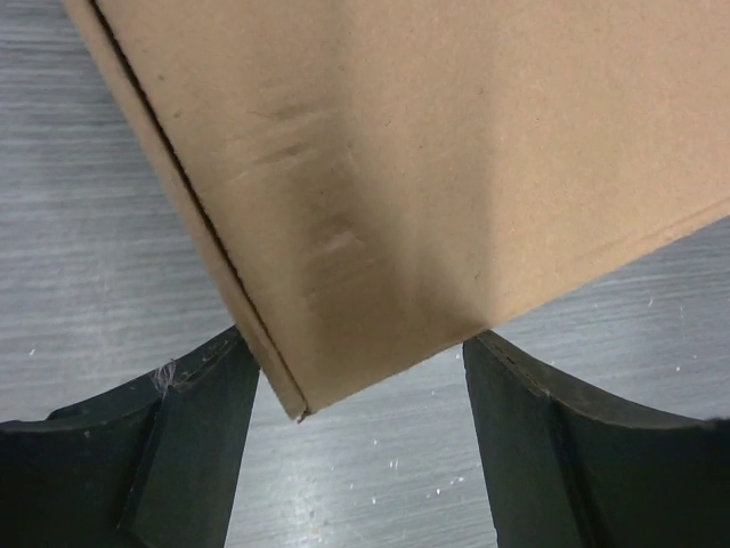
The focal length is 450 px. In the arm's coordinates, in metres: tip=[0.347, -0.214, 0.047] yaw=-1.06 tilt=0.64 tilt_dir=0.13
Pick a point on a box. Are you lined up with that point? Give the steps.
Box: pixel (394, 176)
Going straight down, the gripper lands at: (358, 326)
Offset right in the picture: about 0.003 m
Offset up in the picture: about 0.051 m
Picture right, in the arm's axes = (cos(yaw), sin(yaw)) = (cos(-1.06), sin(-1.06)) = (0.489, -0.872)
Picture up, in the arm's axes = (-sin(yaw), cos(yaw)) = (0.872, 0.489)
Move = offset right * picture right + offset up * picture up = 0.003 * (0.489, -0.872) + 0.051 * (0.872, 0.489) = (0.046, 0.022) m
New position = tip + move = (0.347, -0.214) + (0.046, 0.022) = (0.393, -0.192) m
Length of the move = sqrt(0.046^2 + 0.022^2) = 0.051 m
Lined up (within 0.02 m)? 0.051 >= 0.02, so no
